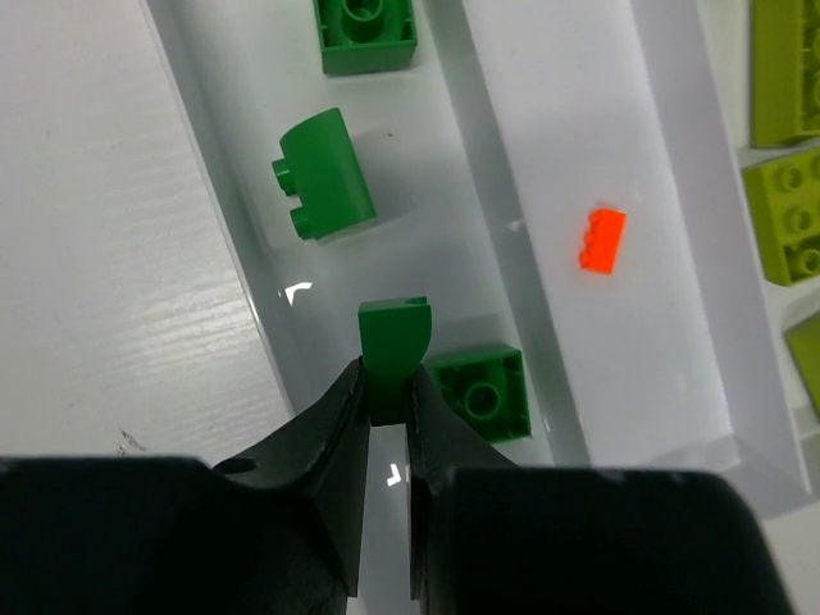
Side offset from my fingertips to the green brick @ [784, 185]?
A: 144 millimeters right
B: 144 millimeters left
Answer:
A
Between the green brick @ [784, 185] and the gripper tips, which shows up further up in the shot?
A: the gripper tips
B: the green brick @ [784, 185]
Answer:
B
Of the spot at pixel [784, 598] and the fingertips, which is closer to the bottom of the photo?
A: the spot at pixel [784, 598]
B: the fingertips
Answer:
A
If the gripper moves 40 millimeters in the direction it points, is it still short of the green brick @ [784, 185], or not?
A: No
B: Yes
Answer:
B
